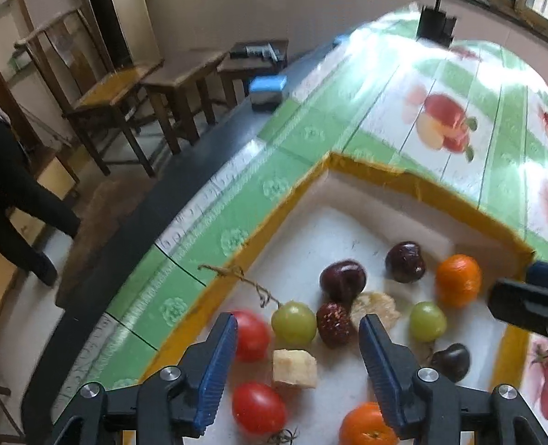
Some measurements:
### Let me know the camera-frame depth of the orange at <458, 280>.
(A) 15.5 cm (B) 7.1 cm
A

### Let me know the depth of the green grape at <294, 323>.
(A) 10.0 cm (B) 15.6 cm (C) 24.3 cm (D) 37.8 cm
B

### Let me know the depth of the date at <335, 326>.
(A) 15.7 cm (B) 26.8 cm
A

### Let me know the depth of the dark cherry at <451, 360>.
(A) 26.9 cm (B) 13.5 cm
B

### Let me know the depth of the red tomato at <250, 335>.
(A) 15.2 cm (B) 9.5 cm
A

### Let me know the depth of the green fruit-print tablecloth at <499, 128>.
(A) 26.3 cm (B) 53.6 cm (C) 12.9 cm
A

